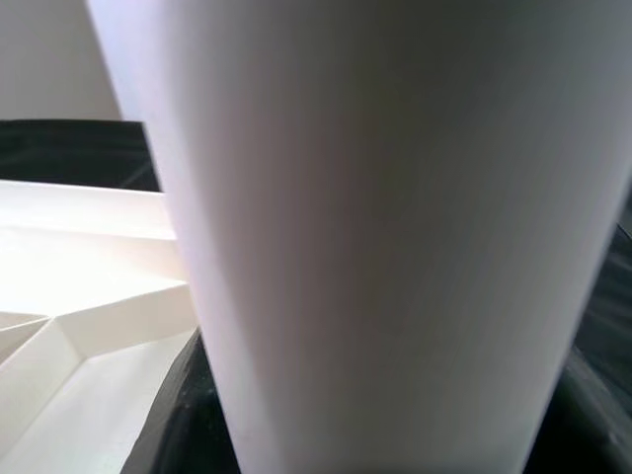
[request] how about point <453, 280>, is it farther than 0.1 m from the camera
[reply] no
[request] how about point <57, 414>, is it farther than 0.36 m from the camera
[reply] no
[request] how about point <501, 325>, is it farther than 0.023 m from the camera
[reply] yes
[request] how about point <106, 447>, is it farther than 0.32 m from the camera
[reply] no
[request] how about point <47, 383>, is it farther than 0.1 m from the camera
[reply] yes
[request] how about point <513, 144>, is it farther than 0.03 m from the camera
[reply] yes
